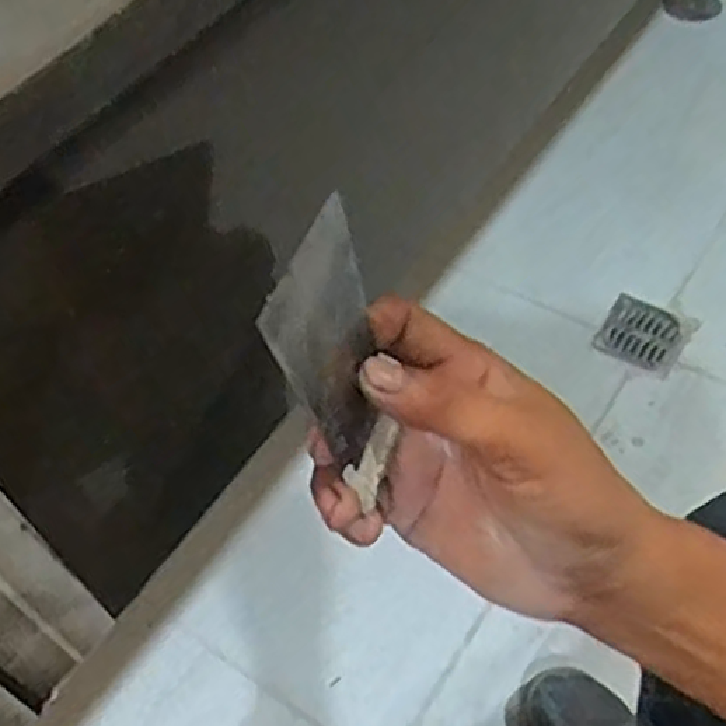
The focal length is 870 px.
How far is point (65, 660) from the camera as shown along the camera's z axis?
0.967 feet

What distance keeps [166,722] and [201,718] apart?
36 millimetres

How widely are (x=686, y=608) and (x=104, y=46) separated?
0.271 meters

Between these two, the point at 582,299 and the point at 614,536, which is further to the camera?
the point at 582,299

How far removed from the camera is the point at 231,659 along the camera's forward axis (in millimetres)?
922

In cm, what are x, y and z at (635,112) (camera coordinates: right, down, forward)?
(41.2, -37.8, 131.9)

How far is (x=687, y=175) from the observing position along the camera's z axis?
126.7 centimetres

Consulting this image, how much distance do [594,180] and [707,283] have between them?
23.1 cm

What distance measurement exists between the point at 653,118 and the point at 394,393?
3.875 feet

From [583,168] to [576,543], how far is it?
1.071 meters

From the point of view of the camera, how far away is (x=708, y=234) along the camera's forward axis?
119.7cm

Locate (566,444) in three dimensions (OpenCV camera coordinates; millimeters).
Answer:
(70, 28, 298)

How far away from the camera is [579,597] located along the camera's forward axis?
12.55 inches

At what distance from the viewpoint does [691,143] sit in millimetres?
1295

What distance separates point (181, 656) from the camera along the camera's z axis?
0.919m

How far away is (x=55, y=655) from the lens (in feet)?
0.945

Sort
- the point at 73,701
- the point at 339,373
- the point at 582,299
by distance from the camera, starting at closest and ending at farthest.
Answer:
the point at 339,373
the point at 73,701
the point at 582,299

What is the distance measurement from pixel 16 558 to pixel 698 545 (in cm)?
23.5

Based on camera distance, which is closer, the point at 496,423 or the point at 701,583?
the point at 496,423

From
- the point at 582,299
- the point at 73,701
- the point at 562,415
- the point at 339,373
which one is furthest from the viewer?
the point at 582,299

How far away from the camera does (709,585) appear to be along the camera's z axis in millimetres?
321

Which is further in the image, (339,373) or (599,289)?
(599,289)

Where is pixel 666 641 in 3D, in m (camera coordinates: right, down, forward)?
(0.113, 0.104, 0.328)
